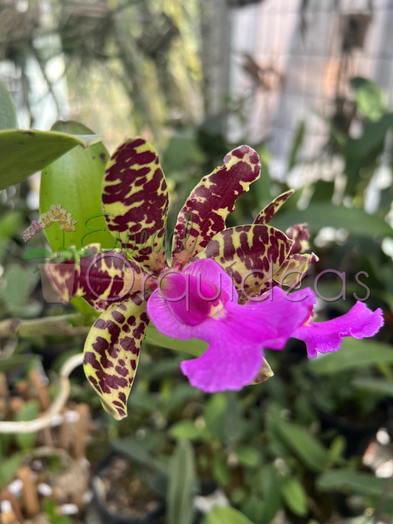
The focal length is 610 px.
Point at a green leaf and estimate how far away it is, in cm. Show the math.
Location: (76, 190)
Opposite edges: (74, 123), (77, 247)
Span in the image = √((77 − 74)² + (247 − 123)²) = 124 px
Real span ≈ 4.5 cm
Distance from the camera = focal length × real span / span in the image = 610 × 4.5 / 124 = 22.1 cm
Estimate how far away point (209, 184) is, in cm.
19.8
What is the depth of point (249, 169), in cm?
19.4
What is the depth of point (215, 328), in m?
0.182
